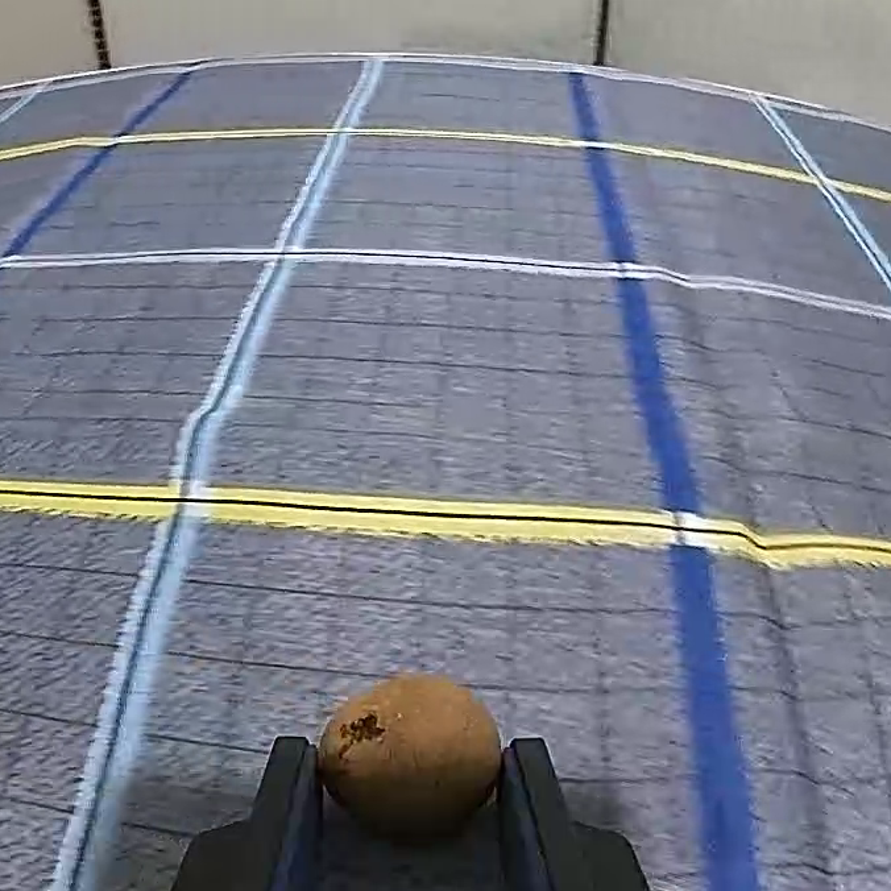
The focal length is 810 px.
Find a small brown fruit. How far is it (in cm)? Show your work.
Position in the image: (407, 763)
Edges: (353, 815), (473, 695)
Span in the image = √((473 - 353)² + (815 - 695)²) = 170 px
True span ≈ 2.5 cm
Depth = focal length · true span / span in the image = 810 · 2.5 / 170 = 11.9 cm
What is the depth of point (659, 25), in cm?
59.7
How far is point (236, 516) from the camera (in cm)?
16.8
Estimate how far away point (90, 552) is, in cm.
16.2
